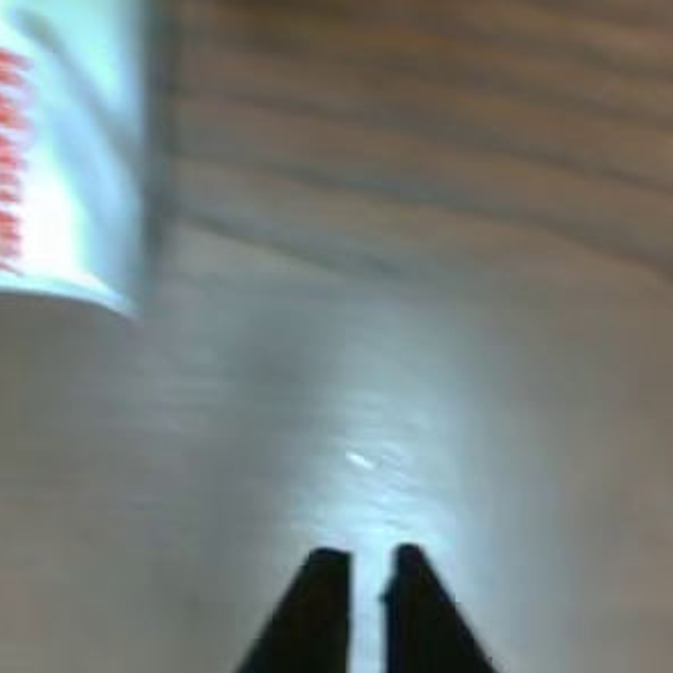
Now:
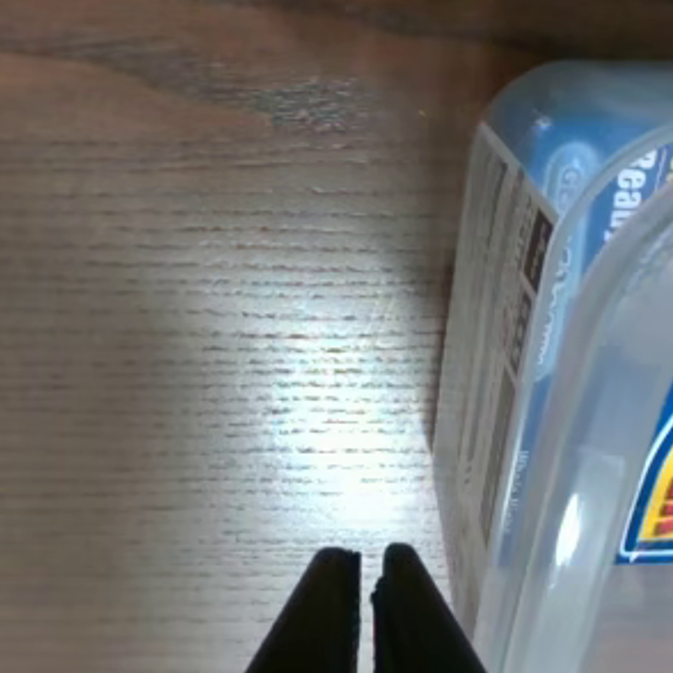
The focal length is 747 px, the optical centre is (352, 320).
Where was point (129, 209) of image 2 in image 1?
[537, 333]
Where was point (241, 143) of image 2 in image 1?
[638, 287]
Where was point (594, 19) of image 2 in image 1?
out of view
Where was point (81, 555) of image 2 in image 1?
hidden
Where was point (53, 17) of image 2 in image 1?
[525, 188]
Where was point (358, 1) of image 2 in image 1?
out of view
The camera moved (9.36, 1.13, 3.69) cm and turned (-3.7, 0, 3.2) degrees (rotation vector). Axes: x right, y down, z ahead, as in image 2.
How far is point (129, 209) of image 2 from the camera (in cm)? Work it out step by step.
Match in image 1: (537, 333)
Lens distortion: small
Without the rotation = (537, 333) rotated by (3.7, 0, -3.2) degrees = (536, 274)
Disparity in x = 536 − 129 = 407 px
Pixels from centre = 536 − 352 = 184 px
Depth = (focal length × move right − pixels from centre × move ahead) / disparity = (747 × 9.36 − 184 × 3.69) / 407 = (6991.92 − 678.96) / 407 = 6312.96 / 407 = 15.5 cm
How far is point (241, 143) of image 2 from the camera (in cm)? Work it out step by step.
Match in image 1: (638, 287)
Lens distortion: small
Without the rotation = (638, 287) rotated by (3.7, 0, -3.2) degrees = (636, 222)
Disparity in x = 636 − 241 = 395 px
Pixels from centre = 636 − 352 = 284 px
Depth = (focal length × move right − pixels from centre × move ahead) / disparity = (747 × 9.36 − 284 × 3.69) / 395 = (6991.92 − 1047.96) / 395 = 5943.96 / 395 = 15.0 cm
